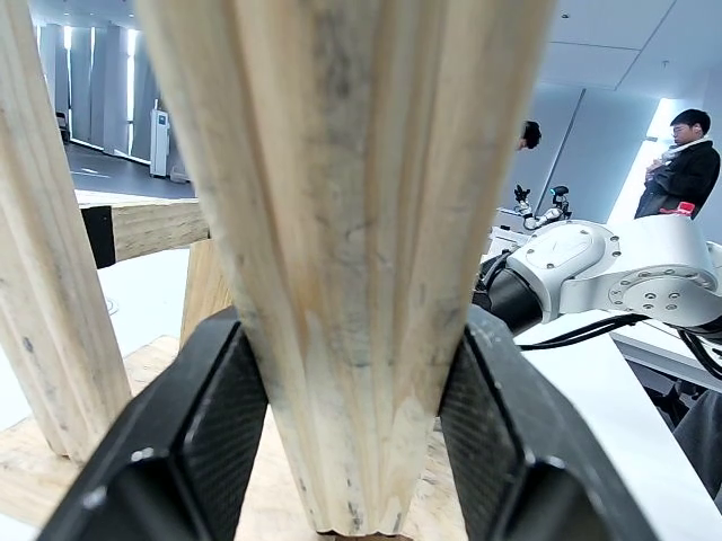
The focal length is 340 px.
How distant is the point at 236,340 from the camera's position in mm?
69

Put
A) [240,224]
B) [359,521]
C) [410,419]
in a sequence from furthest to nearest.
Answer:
[359,521], [410,419], [240,224]

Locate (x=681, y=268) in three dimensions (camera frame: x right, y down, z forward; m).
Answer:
(0.206, -0.013, 0.218)

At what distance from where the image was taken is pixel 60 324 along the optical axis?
0.460ft

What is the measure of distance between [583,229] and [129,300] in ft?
1.351

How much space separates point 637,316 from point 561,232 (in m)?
0.090

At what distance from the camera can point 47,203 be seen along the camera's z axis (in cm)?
12.2

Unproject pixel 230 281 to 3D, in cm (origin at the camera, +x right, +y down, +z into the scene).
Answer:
(-2.3, -0.1, 6.2)

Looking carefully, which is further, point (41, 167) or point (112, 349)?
point (112, 349)

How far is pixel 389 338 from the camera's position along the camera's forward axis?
0.216ft

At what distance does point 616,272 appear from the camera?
0.229 m

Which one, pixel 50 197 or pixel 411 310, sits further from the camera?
pixel 50 197

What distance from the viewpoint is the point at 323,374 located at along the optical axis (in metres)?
0.072

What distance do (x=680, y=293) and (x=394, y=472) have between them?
0.247 m

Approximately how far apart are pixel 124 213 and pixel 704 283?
0.353 m

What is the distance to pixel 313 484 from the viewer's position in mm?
102

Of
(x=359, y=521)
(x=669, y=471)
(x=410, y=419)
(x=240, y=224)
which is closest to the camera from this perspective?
(x=240, y=224)

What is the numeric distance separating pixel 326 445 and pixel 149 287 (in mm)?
375

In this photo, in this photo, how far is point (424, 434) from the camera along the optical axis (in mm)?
87

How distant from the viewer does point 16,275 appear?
0.422 ft

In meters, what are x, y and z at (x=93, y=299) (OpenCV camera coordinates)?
(-0.117, 0.005, 0.149)

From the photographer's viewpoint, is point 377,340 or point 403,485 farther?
point 403,485
